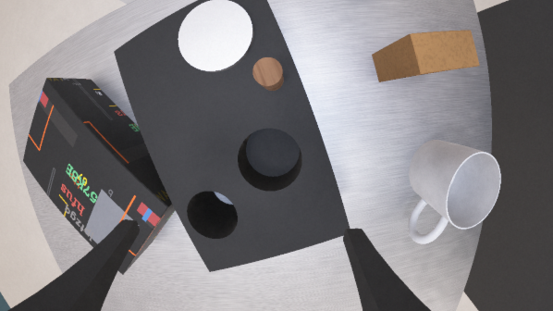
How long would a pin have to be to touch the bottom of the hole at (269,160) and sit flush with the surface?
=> 0.038 m.
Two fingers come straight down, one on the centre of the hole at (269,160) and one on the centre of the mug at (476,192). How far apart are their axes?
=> 0.187 m.
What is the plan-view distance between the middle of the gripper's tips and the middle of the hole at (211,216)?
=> 0.052 m.
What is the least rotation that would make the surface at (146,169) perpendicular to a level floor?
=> 0 deg.
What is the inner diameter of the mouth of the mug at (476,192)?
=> 0.071 m.
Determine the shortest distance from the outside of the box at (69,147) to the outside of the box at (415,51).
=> 0.219 m.
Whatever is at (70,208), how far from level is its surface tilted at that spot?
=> 0 deg.
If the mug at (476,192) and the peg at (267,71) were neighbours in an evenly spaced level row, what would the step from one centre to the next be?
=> 0.201 m.
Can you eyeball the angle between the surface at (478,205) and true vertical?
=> 0 deg.
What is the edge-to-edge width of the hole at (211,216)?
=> 0.043 m.
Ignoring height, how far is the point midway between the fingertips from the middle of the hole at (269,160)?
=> 0.014 m.
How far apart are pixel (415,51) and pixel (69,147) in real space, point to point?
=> 0.308 m.
